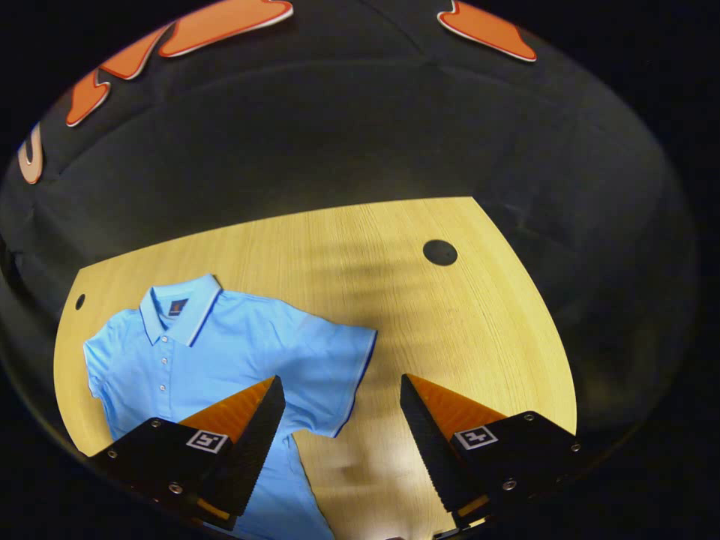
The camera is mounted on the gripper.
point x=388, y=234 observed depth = 37.4 centimetres.
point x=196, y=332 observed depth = 25.8 centimetres.
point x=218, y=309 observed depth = 28.4 centimetres.
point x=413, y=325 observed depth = 28.0 centimetres.
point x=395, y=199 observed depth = 41.2 centimetres.
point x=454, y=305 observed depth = 29.5 centimetres.
